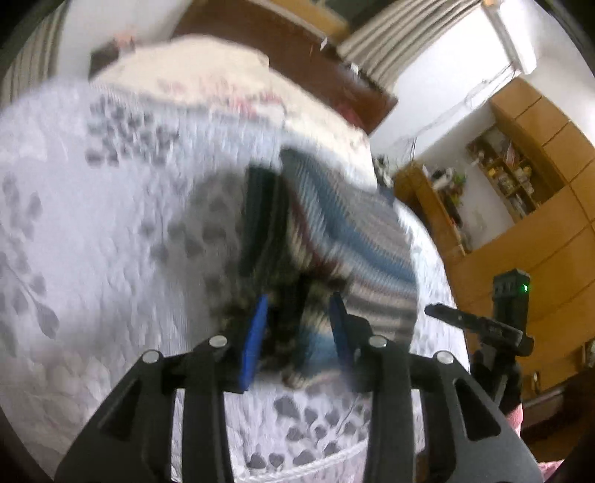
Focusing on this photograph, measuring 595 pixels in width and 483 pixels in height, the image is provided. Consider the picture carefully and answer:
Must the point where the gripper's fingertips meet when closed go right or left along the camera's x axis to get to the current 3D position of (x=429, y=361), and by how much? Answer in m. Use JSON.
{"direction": "right", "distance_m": 0.049}

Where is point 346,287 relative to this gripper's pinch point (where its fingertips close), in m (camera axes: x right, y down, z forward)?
(0.036, -0.002, 0.036)

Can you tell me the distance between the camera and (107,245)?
15.5 centimetres

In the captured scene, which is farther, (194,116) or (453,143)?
(453,143)

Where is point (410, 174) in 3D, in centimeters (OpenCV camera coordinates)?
(118.3, -74.6, 214.6)

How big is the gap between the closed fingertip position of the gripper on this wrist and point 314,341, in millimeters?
34

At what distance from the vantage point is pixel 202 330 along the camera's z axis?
0.543 ft

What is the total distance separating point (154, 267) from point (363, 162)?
54.45 inches

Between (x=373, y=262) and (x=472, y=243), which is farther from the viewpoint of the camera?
(x=472, y=243)

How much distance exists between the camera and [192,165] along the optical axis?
0.836 feet

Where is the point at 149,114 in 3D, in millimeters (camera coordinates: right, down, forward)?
(-248, -215, 271)

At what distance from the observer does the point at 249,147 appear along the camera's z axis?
31.8 centimetres

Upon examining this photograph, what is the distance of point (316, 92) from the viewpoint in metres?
1.418

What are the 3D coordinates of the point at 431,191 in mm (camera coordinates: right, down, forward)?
(1295, -522, 1938)

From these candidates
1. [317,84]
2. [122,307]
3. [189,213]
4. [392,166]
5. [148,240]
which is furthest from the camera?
[392,166]

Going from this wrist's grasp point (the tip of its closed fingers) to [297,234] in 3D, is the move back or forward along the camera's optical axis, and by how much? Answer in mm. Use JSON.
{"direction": "forward", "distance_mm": 38}

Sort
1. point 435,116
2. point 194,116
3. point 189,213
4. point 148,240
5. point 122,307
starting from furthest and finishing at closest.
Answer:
point 435,116 → point 194,116 → point 189,213 → point 148,240 → point 122,307

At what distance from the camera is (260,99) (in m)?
0.890

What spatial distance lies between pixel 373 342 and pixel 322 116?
1.480m

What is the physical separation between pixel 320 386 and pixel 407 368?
16.7 centimetres

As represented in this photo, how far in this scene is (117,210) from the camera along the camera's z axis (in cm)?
17.5

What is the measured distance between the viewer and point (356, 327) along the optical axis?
9.1cm

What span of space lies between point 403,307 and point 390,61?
5.881ft

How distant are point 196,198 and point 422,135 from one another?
2.372m

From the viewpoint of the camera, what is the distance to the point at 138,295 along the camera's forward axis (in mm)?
155

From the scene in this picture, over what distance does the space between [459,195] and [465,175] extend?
0.858ft
